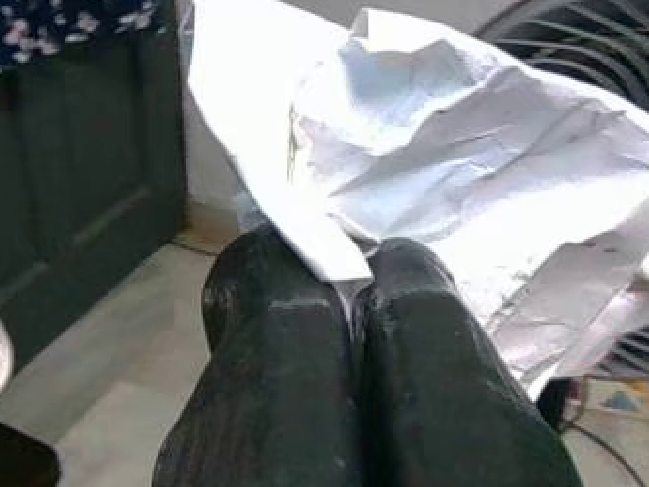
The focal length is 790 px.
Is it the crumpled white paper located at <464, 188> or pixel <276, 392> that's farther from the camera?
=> The crumpled white paper located at <464, 188>.
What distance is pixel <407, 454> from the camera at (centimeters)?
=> 6.2 cm.
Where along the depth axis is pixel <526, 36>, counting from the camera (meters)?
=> 0.478 m.
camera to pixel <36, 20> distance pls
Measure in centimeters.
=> 105.7 cm.
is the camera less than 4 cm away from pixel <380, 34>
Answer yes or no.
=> No.
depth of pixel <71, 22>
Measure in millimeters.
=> 1143 mm.
